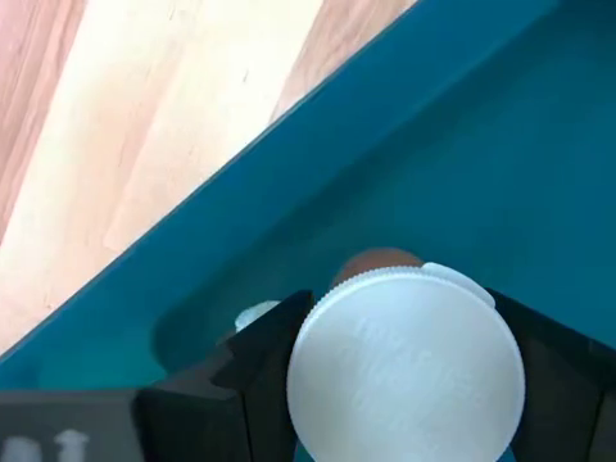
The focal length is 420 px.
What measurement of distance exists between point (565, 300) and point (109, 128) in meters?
0.199

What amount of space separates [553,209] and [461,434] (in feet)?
0.352

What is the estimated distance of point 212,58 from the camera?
0.172m

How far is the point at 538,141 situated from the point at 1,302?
0.246 meters

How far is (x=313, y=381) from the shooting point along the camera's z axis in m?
0.077

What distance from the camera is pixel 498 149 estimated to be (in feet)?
0.484

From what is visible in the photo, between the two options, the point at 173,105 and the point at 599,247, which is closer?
the point at 599,247

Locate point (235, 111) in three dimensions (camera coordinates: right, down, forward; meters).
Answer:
(-0.029, -0.048, 0.173)

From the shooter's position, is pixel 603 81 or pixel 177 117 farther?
pixel 177 117

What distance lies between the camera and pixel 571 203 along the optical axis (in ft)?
0.475

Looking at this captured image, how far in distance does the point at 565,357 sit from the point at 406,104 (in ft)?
0.348

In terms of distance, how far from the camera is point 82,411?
0.125 ft

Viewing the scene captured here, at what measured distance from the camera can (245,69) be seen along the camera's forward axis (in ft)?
0.556

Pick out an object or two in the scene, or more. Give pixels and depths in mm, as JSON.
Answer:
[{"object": "white-capped bottle", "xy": [407, 372], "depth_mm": 75}, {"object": "dark blue bin", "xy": [606, 193], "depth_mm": 142}]

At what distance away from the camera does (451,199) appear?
0.504ft

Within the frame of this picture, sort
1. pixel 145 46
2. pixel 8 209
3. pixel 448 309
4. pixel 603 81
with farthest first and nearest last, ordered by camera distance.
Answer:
pixel 8 209 > pixel 145 46 > pixel 603 81 > pixel 448 309

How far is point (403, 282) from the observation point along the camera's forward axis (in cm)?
7.5

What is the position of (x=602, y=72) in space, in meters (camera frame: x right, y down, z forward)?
(0.104, -0.056, 0.136)
